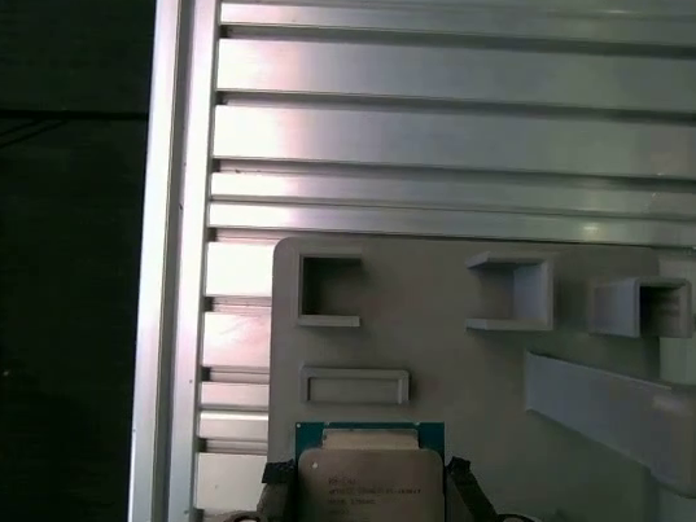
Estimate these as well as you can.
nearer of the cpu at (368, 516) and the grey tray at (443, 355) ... the cpu
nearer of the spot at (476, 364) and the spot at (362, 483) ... the spot at (362, 483)
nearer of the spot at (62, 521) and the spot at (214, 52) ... the spot at (214, 52)
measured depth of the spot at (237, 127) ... 0.30 meters
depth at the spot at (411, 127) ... 0.30 meters
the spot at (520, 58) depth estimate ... 0.31 meters
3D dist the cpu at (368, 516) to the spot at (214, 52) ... 0.27 meters
